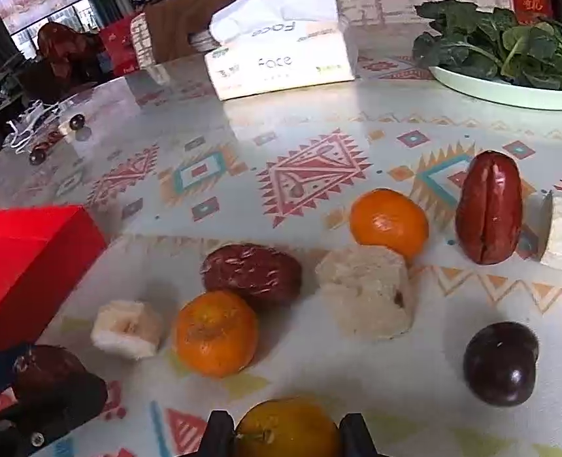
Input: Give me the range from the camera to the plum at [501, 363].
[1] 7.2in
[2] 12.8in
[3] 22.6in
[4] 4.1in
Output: 4
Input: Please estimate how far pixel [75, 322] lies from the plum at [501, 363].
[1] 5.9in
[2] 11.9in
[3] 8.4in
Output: 3
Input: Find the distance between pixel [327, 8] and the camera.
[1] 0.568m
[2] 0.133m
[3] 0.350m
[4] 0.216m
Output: 3
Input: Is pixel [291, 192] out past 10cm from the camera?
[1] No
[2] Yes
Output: 2
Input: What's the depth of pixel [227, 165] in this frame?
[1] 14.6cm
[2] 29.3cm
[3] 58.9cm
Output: 2
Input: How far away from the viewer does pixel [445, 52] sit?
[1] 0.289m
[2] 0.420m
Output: 1
